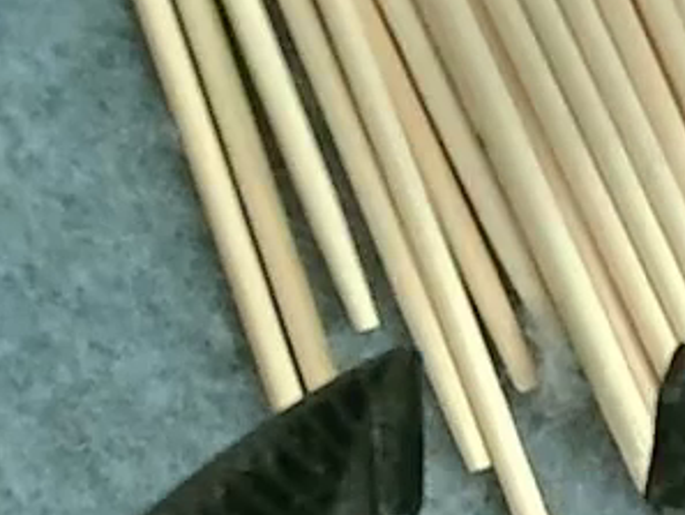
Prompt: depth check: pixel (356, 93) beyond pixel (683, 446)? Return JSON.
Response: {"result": true}

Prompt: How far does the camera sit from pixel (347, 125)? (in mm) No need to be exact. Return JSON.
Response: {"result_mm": 179}

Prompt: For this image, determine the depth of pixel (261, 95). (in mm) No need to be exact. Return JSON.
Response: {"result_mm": 181}

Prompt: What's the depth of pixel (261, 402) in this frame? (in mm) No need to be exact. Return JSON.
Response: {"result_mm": 185}

